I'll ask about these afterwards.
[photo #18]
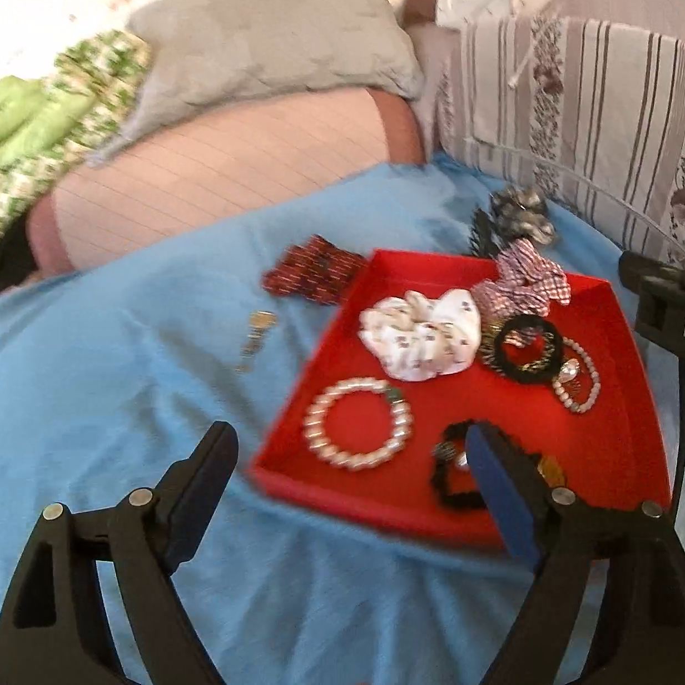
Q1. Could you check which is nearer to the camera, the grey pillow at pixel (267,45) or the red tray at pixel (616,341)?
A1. red tray

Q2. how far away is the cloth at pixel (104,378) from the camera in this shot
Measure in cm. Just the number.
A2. 26.2

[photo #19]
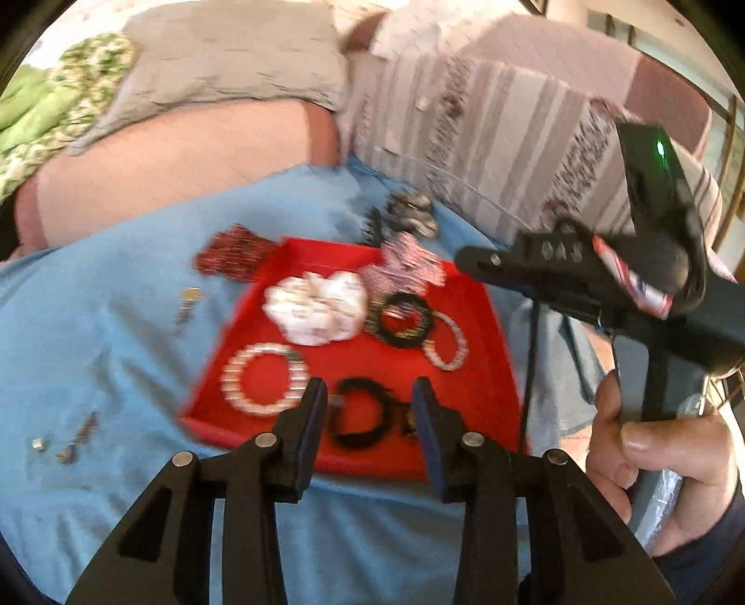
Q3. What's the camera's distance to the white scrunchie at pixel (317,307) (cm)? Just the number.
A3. 23.1

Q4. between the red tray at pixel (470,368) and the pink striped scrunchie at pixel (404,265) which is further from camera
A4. pink striped scrunchie

